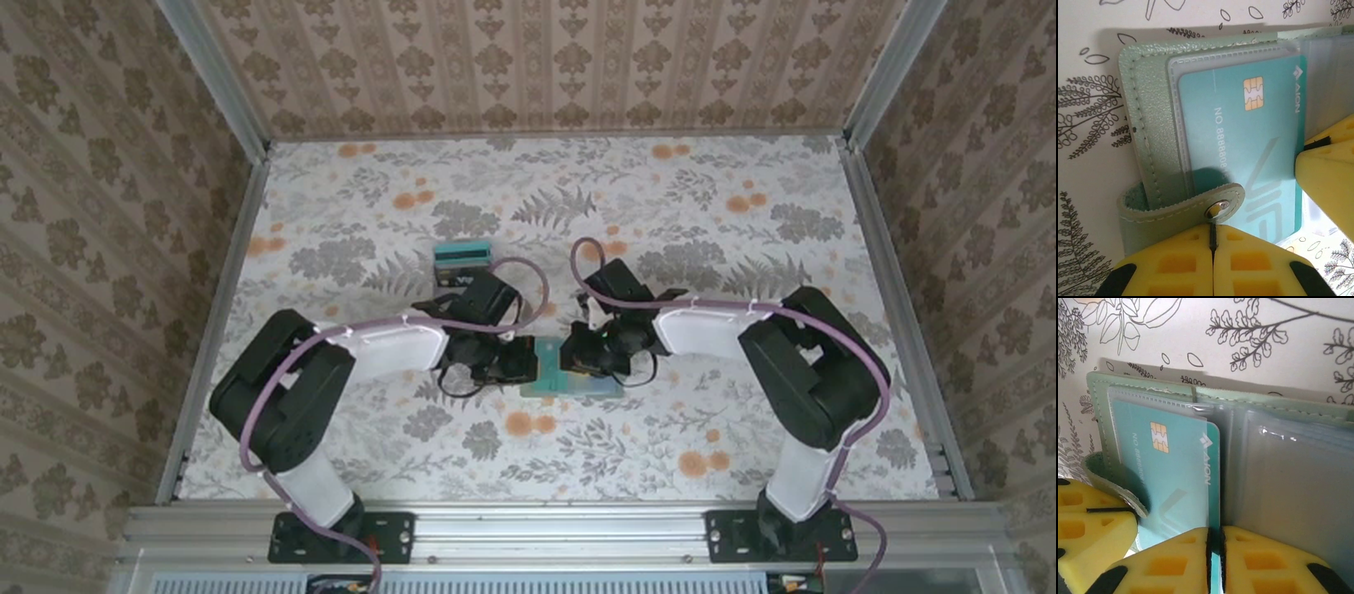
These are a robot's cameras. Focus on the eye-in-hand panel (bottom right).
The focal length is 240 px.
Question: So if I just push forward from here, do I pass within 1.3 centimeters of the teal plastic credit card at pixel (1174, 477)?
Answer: no

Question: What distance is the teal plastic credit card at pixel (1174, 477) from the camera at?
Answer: 9.2 centimeters

